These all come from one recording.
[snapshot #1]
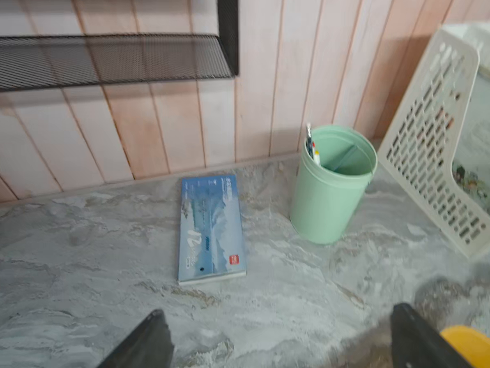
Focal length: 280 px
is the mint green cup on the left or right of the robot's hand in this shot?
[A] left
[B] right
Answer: B
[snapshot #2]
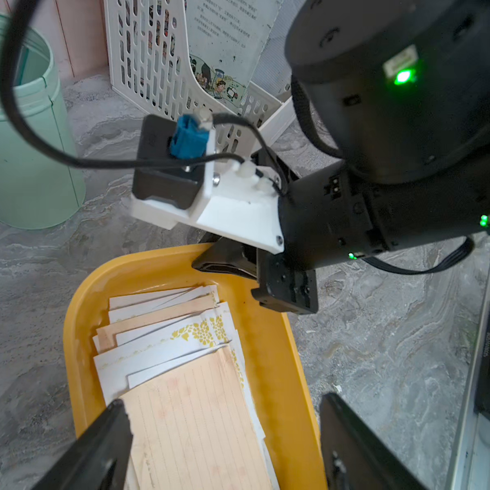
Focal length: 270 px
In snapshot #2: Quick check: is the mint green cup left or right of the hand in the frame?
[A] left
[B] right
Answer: A
